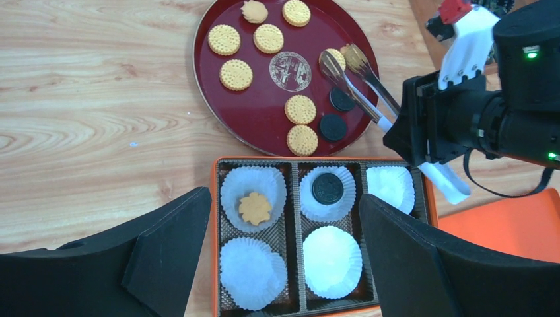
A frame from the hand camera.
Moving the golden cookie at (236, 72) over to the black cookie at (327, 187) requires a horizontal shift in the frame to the right.
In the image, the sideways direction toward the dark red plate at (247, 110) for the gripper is left.
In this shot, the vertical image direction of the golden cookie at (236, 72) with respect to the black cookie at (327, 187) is up.
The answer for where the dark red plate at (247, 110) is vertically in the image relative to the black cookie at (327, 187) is up.
